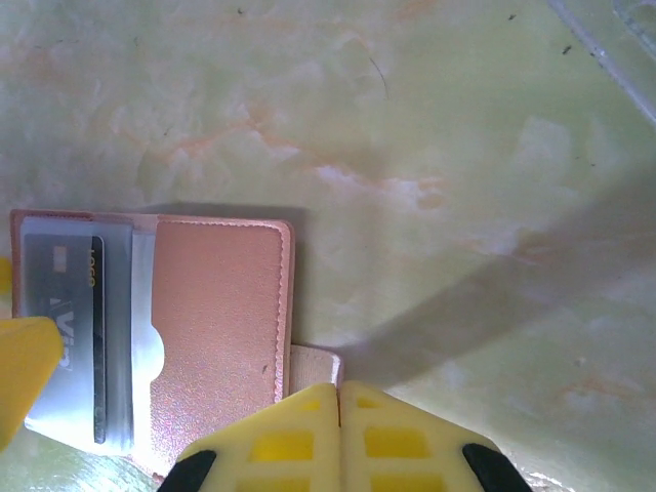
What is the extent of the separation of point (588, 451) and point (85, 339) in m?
0.174

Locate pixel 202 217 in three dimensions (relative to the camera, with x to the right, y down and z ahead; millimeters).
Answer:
(-45, -10, 141)

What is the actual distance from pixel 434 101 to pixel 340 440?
0.093m

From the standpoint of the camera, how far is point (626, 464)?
97 millimetres

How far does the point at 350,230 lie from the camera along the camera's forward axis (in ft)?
0.415

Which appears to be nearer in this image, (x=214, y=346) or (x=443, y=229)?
(x=443, y=229)

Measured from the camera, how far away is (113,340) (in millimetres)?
155

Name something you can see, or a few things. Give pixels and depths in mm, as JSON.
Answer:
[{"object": "card holder", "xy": [215, 328], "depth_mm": 139}]

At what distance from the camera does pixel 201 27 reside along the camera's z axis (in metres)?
0.150

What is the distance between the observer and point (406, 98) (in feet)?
0.387

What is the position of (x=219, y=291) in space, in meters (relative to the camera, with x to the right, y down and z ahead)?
(-0.038, 0.016, 0.138)

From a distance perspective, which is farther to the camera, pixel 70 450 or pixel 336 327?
pixel 70 450

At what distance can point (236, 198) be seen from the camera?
14.5 centimetres

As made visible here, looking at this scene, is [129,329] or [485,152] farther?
[129,329]

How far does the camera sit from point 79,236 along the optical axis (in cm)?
15.9

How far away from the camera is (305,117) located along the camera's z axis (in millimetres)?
132

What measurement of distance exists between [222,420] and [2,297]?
156 mm

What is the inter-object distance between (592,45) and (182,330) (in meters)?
0.150
